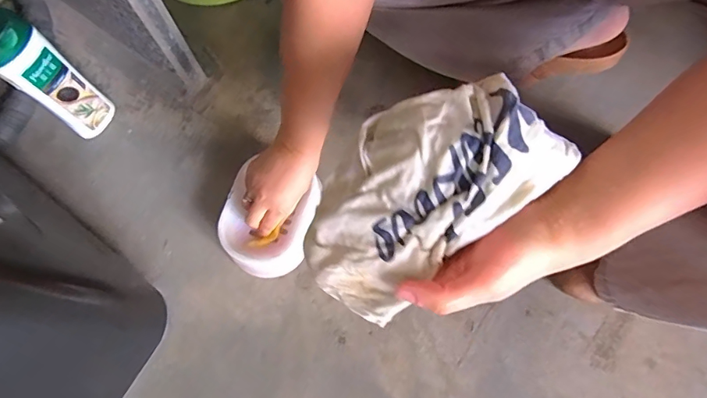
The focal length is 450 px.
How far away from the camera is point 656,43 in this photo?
65.1cm

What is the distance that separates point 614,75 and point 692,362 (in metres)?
0.41

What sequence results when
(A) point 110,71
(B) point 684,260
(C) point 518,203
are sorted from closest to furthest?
(C) point 518,203
(B) point 684,260
(A) point 110,71

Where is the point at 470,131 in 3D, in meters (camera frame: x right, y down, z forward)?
(0.072, -0.042, 0.275)

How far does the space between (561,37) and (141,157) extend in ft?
2.01

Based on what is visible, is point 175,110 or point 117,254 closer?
point 117,254

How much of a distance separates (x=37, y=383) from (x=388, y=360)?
1.621 feet

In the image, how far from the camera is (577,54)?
62.1 cm

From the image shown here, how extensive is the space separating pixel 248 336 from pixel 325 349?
0.10 metres

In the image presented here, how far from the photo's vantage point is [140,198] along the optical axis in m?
0.66

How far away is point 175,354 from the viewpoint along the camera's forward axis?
1.917ft

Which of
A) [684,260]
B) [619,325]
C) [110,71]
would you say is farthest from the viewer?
[110,71]

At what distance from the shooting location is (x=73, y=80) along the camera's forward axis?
605 mm

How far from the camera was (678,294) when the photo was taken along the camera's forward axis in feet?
1.39

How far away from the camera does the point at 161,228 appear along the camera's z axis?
64.3 cm

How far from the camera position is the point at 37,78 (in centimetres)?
55.7

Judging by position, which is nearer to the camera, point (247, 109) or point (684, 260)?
point (684, 260)

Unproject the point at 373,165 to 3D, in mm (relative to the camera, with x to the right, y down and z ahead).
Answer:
(13, -22, 290)

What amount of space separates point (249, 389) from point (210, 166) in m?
0.32

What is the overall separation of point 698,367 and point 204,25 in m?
0.96

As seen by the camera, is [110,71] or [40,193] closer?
[40,193]

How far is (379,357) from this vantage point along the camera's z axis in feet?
1.90

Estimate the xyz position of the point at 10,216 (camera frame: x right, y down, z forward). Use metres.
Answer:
(-0.463, 0.024, 0.604)
